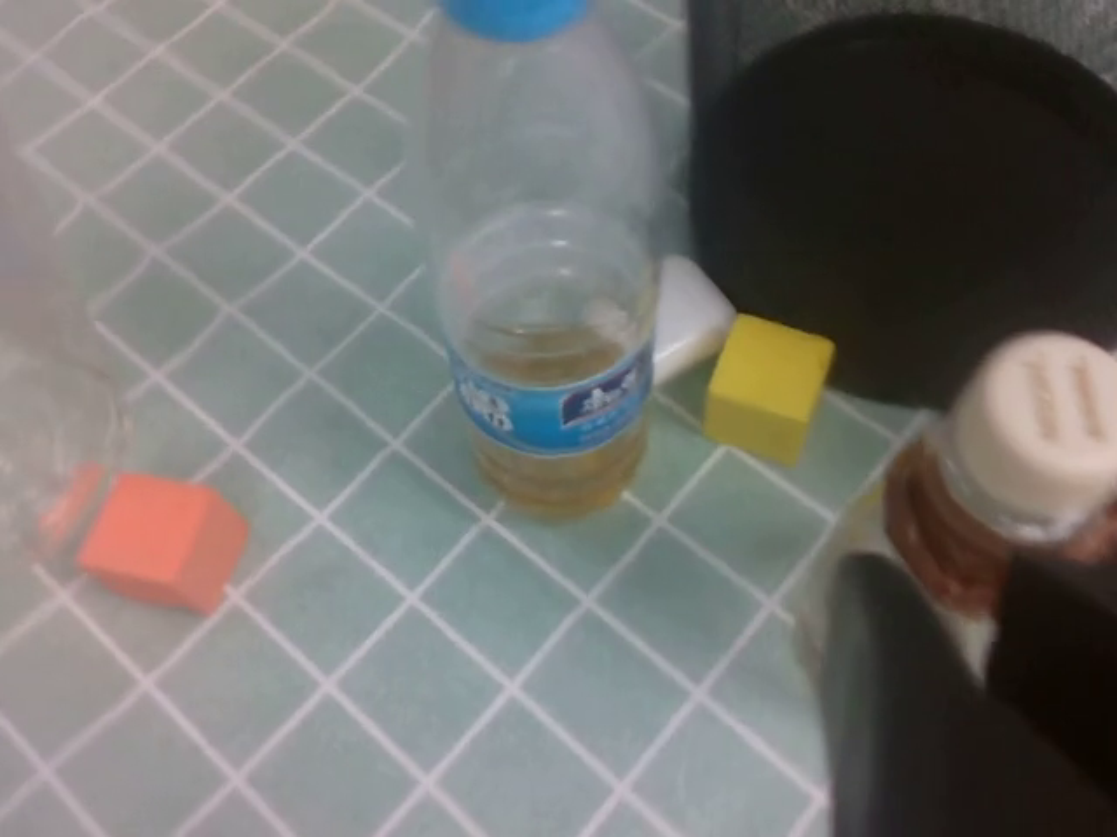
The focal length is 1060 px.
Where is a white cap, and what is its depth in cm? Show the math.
Pixel: (1037, 408)
Edge pixels: (1034, 333), (1034, 515)
Span in the image = 515 − 333 = 182 px
Actual span ≈ 3.9 cm
Distance from the camera = focal length × actual span / span in the image = 1060 × 3.9 / 182 = 22.7 cm
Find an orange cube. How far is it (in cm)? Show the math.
Pixel: (164, 544)
Edge pixels: (102, 513), (232, 569)
Span in the image = √((232 − 102)² + (569 − 513)²) = 142 px
Actual span ≈ 4.9 cm
Distance from the camera = focal length × actual span / span in the image = 1060 × 4.9 / 142 = 36.6 cm
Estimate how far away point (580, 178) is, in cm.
24.1
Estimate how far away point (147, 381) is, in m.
0.440
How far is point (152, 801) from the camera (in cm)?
35.8
